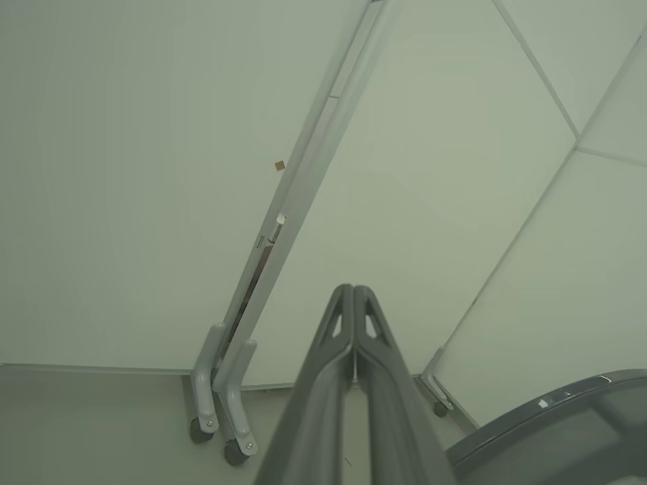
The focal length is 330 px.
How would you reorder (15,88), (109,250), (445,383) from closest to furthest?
(15,88), (109,250), (445,383)

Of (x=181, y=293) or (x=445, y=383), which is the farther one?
(x=445, y=383)

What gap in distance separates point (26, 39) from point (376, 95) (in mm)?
618

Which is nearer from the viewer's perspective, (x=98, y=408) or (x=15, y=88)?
(x=15, y=88)

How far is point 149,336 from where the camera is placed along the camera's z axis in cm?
82.0

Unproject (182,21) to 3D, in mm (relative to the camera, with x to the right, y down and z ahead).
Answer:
(-237, -371, 561)

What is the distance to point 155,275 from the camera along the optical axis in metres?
0.767

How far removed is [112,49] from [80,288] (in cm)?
47.2

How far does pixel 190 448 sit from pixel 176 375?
0.182m

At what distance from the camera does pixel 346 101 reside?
2.207 feet

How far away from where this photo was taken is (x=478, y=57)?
778 millimetres

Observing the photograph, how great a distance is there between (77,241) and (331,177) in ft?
1.743

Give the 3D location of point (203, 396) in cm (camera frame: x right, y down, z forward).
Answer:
(-29.5, 38.3, 85.2)

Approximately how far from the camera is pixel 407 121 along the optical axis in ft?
2.598

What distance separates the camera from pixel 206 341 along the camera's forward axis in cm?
86.9

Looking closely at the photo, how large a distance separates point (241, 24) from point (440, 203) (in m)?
0.660

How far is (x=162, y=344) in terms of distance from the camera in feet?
2.754

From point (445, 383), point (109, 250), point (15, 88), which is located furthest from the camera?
point (445, 383)

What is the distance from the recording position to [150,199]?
0.687 m

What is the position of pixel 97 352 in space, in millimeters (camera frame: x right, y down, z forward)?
(-513, 251, 791)

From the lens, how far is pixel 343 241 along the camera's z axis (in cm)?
88.1

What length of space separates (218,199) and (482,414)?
1.073m

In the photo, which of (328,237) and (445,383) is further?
(445,383)
